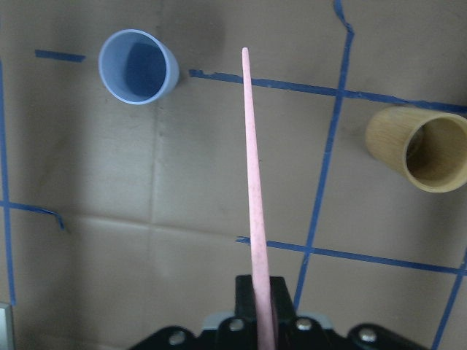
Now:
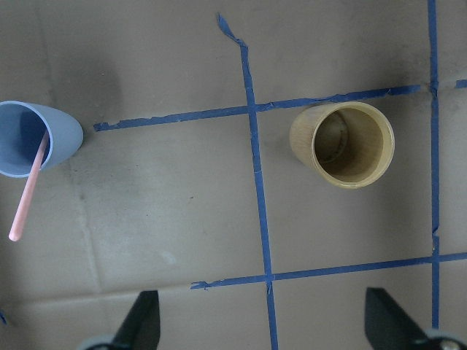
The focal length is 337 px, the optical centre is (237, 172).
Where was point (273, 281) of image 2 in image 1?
[312, 253]
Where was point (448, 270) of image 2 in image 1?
out of view
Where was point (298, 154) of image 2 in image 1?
[373, 147]
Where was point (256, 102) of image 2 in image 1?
[346, 88]
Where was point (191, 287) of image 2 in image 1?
[236, 240]
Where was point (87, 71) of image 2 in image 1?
[198, 17]
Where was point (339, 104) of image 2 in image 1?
[442, 113]
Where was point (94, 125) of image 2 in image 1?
[190, 70]
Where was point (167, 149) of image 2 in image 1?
hidden
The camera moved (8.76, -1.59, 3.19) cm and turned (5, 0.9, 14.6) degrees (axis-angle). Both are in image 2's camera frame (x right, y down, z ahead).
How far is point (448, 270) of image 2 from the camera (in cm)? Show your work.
Same point in image 1: out of view, so can't triangulate
Estimated depth ≈ 47.8 cm
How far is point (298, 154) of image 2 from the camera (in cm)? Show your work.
Same point in image 1: (373, 147)
Lens distortion: small
Corrected for the turn = (373, 147) rotated by (-5, -0.9, -14.6) degrees = (359, 144)
Parallax in x = 359 − 298 = 61 px
Pixels from centre = 359 − 237 = 122 px
Depth = (focal length × move right − pixels from centre × move ahead) ÷ parallax = (337 × 8.76 − 122 × 3.19) ÷ 61 = (2952.12 − 389.18) ÷ 61 = 2562.94 ÷ 61 = 42.0 cm
